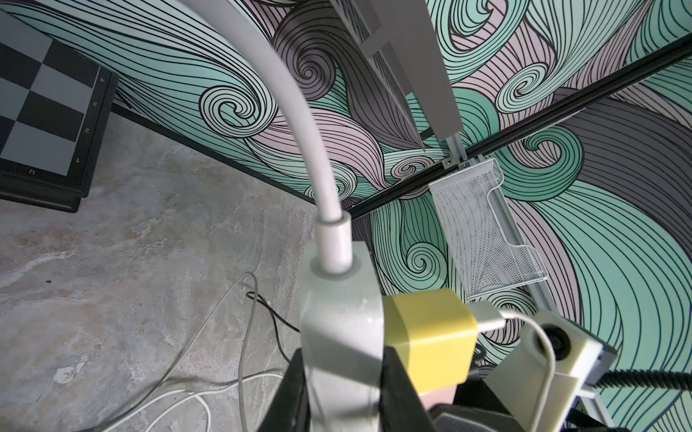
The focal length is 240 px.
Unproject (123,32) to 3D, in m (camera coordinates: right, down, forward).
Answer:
(-0.273, -0.221, 0.304)

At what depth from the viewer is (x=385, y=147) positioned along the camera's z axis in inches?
23.70

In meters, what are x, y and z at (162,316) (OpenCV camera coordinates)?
(-0.226, 0.114, 0.307)

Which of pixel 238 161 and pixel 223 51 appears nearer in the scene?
pixel 223 51

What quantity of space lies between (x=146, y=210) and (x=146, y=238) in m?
0.039

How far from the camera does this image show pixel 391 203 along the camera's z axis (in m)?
0.774

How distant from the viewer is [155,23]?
0.996ft

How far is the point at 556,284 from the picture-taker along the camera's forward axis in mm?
515

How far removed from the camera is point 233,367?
1.160 feet

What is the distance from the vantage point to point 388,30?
0.677 ft

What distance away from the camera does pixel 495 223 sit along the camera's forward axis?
0.567m

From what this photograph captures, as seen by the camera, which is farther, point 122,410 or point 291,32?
point 291,32

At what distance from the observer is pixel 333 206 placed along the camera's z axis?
68mm

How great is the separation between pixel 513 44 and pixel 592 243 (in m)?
0.406

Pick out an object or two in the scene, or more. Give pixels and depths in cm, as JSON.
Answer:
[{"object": "yellow charger", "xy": [431, 336], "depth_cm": 10.7}]

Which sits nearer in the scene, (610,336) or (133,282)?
(133,282)

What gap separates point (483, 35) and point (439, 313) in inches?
18.64

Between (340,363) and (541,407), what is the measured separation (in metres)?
0.174
